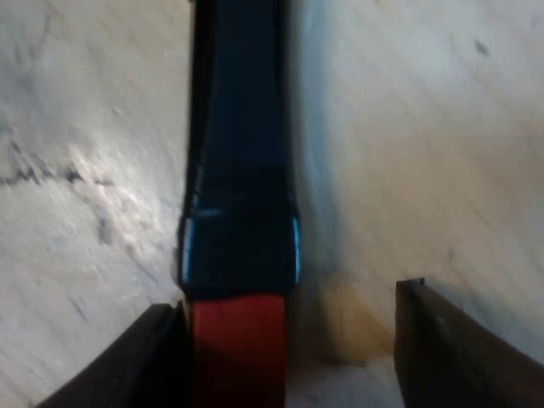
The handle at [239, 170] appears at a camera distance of 10.6cm.
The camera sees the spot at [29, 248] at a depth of 13.6cm.
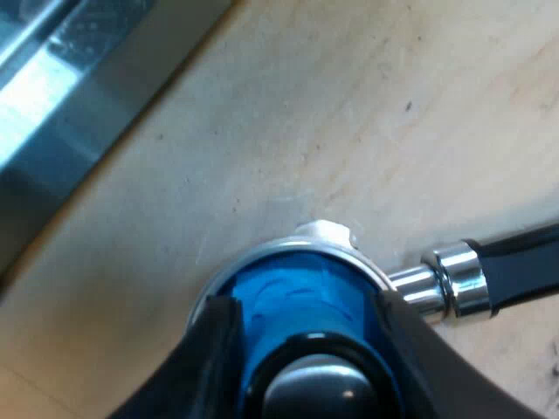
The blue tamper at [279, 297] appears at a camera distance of 12.9cm.
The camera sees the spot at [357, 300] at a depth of 13.3cm.
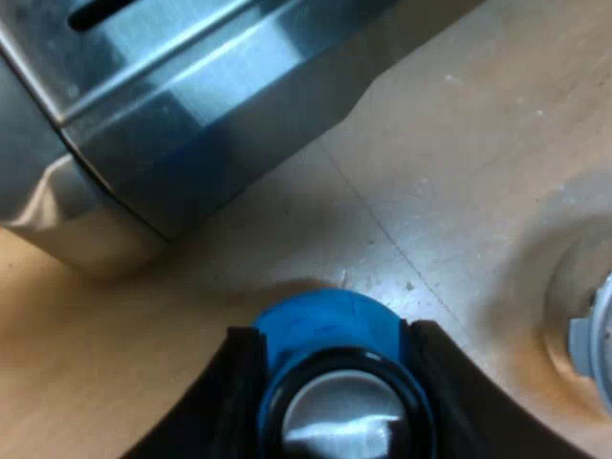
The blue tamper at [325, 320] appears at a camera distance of 13.1cm.
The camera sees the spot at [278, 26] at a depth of 11.3cm.
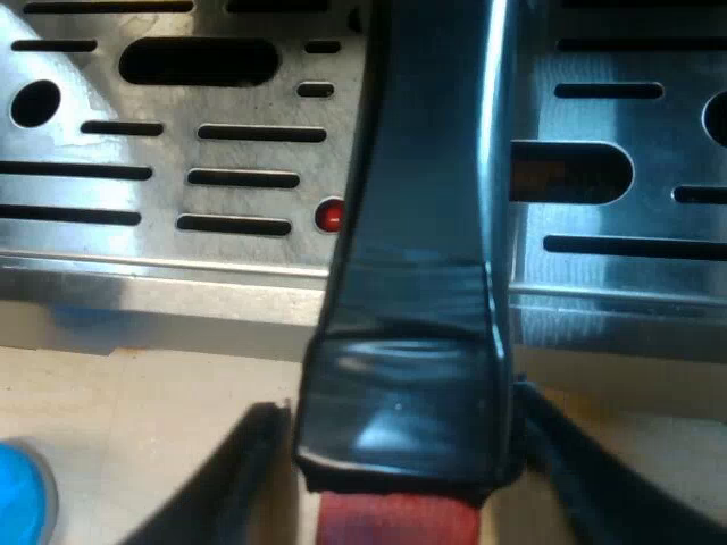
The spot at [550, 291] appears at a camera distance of 18.5cm.
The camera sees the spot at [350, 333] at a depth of 9.2cm.
